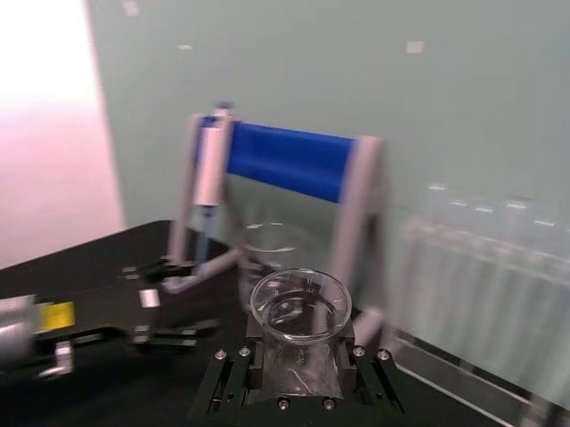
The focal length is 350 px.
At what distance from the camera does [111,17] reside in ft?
2.475

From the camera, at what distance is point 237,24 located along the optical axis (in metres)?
0.526

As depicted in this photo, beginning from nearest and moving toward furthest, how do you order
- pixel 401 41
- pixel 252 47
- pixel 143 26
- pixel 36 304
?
pixel 36 304, pixel 401 41, pixel 252 47, pixel 143 26

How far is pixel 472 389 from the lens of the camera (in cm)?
38.7

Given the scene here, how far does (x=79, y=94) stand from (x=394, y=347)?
34.92 inches

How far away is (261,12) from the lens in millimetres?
490

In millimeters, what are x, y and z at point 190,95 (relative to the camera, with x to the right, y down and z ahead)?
(-173, -221, 652)

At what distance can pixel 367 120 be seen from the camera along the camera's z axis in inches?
17.04

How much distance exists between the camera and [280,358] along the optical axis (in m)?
0.143

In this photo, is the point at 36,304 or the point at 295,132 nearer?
the point at 36,304

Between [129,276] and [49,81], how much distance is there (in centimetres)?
70.1

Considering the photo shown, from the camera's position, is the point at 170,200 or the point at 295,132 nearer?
the point at 295,132

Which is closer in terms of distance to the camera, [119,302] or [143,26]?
[119,302]

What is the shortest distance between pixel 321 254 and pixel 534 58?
0.355 m

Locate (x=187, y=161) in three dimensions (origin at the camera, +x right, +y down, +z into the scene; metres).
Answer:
(-0.135, -0.074, 0.498)

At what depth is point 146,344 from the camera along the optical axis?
30.6cm

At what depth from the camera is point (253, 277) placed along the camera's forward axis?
472 mm

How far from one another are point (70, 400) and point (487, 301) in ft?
1.537

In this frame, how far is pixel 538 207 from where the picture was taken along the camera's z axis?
338 mm

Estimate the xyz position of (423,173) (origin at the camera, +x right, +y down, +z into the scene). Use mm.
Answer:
(163, -47, 406)

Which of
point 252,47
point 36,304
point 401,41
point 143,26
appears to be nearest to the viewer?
point 36,304

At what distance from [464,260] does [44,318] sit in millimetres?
424
